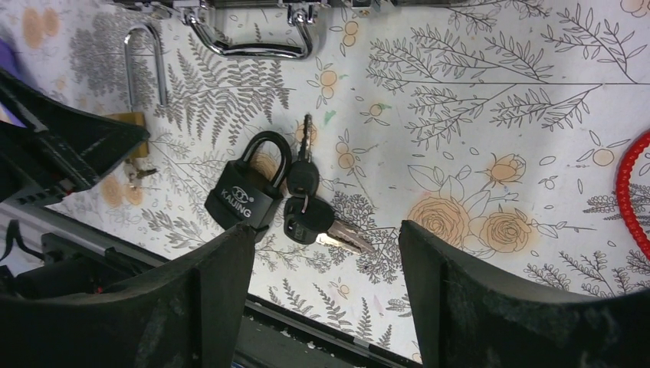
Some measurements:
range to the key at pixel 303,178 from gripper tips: 4 inches.
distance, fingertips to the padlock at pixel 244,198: 5 inches.
